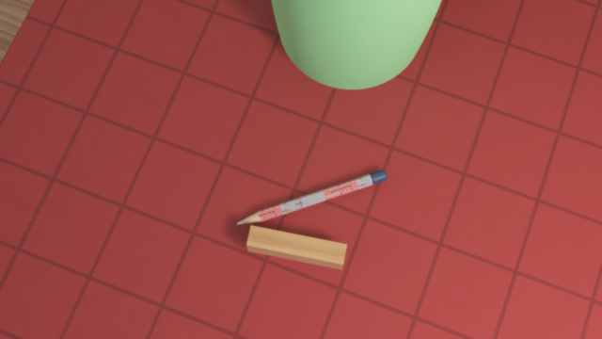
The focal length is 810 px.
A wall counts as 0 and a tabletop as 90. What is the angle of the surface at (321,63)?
4 degrees
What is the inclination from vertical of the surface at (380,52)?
2 degrees
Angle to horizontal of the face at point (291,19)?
88 degrees
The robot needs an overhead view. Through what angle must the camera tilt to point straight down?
17 degrees
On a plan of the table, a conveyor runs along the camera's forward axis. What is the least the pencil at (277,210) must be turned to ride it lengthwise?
72 degrees
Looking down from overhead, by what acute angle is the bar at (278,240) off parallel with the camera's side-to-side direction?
11 degrees
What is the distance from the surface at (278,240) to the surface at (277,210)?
3 centimeters
